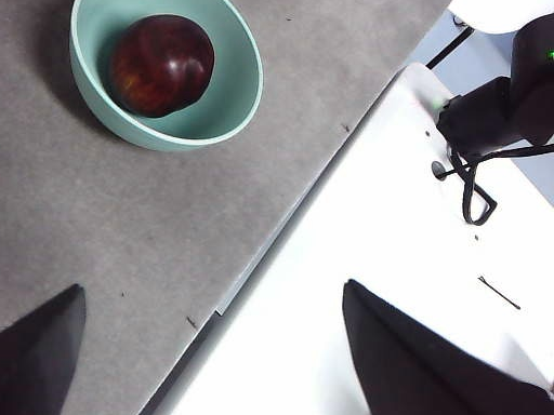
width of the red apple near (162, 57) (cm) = 6.1
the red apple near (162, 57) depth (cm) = 27.8
